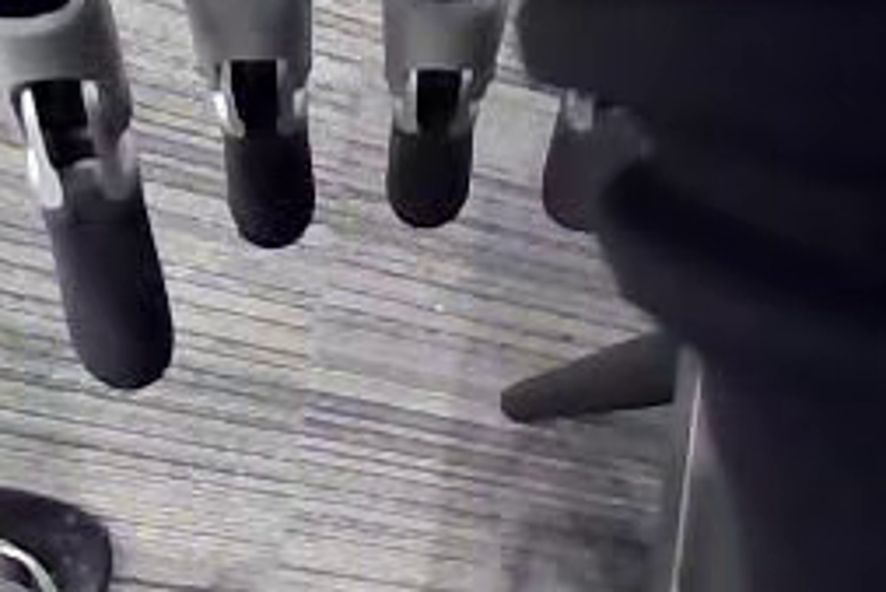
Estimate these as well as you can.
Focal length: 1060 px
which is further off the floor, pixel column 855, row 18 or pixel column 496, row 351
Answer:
Pixel column 855, row 18.
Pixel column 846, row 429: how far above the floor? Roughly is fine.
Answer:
53 centimetres.
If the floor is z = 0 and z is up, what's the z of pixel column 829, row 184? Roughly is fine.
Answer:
53 centimetres.
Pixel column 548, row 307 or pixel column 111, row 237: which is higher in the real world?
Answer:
Pixel column 111, row 237.
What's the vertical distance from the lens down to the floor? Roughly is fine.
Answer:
57 centimetres.
